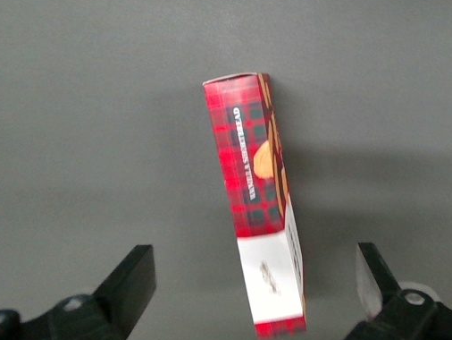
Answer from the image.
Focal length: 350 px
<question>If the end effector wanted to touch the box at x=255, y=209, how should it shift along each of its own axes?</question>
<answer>Left 0.5 cm / down 2.3 cm / forward 10.1 cm</answer>
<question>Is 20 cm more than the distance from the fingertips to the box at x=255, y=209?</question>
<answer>Yes</answer>
